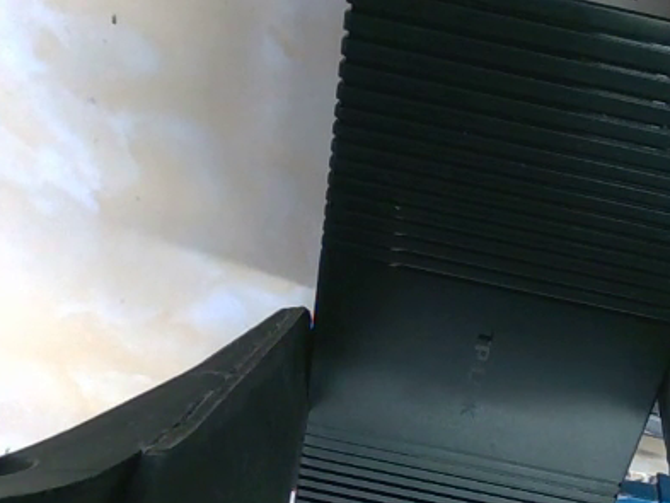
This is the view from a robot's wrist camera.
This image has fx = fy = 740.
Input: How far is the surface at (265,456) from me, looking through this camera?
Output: 12.0 centimeters
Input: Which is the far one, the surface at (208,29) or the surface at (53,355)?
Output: The surface at (53,355)
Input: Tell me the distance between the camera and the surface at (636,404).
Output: 12.7 centimeters
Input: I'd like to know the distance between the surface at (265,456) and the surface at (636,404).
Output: 6.6 centimeters
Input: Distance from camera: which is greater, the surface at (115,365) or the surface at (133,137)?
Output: The surface at (115,365)
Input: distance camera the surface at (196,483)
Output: 9.4 centimeters
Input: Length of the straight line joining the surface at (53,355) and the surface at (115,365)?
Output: 1.5 centimeters
